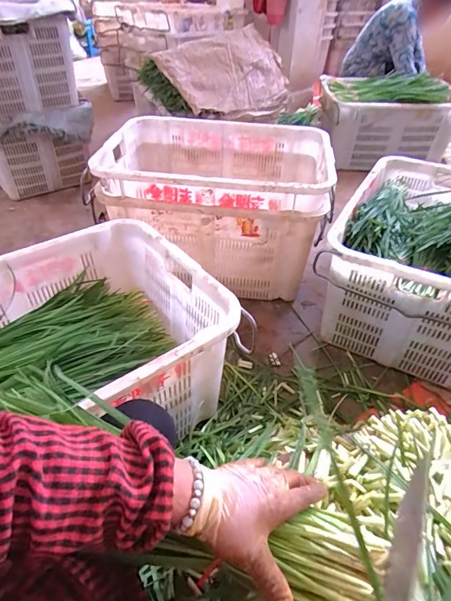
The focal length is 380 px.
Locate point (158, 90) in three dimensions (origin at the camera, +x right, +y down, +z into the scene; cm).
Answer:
(-31.4, -98.4, 180.2)

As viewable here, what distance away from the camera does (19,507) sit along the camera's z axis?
0.28 metres

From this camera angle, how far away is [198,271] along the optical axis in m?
0.83

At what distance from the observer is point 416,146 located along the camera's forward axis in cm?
215.6

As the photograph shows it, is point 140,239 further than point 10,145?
No

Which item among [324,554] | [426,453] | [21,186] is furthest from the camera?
[21,186]

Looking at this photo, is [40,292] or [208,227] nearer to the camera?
[40,292]

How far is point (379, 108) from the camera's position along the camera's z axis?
2000mm

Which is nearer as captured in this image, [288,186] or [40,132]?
[288,186]

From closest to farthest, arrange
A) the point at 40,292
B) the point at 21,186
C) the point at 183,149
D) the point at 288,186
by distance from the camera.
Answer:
1. the point at 40,292
2. the point at 288,186
3. the point at 183,149
4. the point at 21,186

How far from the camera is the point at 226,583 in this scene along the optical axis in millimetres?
426

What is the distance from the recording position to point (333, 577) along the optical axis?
370mm

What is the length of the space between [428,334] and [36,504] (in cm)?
92.9

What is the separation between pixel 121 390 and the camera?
1.969 ft

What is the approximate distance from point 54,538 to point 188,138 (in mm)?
1383

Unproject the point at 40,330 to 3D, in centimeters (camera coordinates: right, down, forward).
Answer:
(-41.0, 6.7, 85.4)

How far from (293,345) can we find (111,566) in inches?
32.25

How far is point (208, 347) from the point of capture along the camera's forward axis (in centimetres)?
69.8

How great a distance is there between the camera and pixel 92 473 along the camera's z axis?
0.30 meters

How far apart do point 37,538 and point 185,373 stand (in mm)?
456

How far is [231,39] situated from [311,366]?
197.8cm

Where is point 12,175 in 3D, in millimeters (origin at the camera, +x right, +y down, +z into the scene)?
(-881, -518, 1593)

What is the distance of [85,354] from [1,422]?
0.49 meters
